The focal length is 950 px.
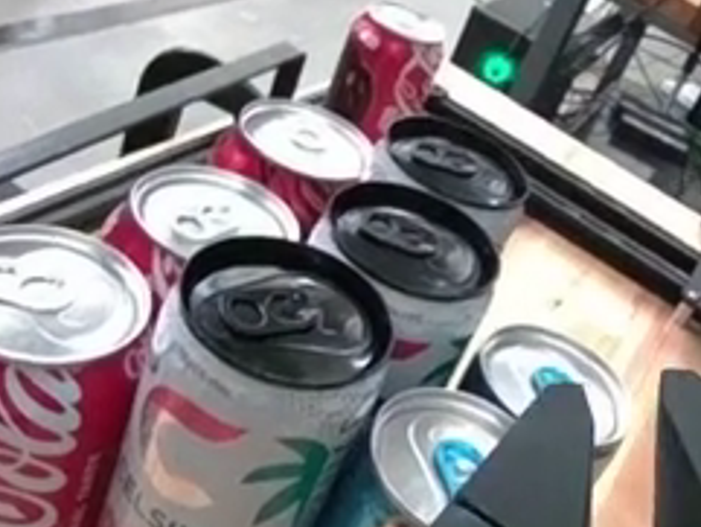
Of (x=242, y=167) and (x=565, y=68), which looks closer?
(x=242, y=167)

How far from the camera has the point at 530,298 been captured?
655 mm

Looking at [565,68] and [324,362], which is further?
[565,68]

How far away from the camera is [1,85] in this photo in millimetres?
2295

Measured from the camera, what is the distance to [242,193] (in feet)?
1.09

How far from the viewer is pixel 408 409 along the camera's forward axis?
251mm

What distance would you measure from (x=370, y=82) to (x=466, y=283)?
390 mm

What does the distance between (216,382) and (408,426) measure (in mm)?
54

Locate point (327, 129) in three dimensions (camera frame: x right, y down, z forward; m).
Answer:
(-0.008, -0.054, 0.388)

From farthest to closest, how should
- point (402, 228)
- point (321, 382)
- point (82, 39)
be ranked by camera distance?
1. point (82, 39)
2. point (402, 228)
3. point (321, 382)

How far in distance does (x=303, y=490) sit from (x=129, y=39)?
259.4cm

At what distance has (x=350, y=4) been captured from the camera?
3401mm

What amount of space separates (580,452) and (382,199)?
21.7cm

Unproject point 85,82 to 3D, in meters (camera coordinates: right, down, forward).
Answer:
(-0.633, -0.441, 2.429)

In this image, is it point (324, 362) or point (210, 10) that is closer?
point (324, 362)

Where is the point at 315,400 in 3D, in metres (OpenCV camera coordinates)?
(-0.007, 0.032, 0.222)

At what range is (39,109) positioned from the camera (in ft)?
7.45

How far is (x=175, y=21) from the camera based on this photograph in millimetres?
2846

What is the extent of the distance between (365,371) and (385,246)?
54mm

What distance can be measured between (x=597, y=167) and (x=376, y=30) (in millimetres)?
307

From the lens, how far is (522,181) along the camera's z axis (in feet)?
1.12

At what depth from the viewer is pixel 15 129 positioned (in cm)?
217.9

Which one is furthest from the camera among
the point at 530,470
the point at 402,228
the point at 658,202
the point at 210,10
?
the point at 210,10
